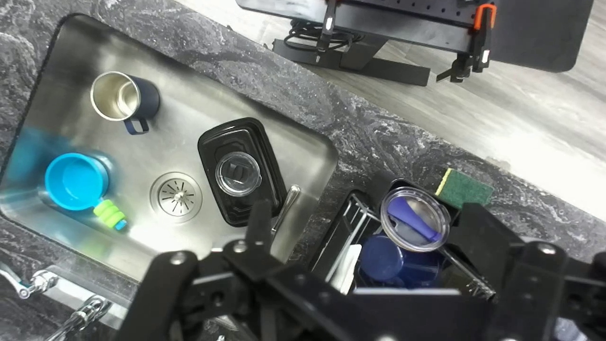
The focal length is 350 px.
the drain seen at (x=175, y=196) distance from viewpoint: 764 mm.
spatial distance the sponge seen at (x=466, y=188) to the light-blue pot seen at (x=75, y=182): 788 mm.
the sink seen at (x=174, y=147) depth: 747 mm.
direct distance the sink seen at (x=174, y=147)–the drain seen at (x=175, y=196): 110 mm.
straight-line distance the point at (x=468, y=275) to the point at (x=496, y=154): 1273 mm.
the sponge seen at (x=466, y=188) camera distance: 592 mm.
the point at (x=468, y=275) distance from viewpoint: 429 mm.
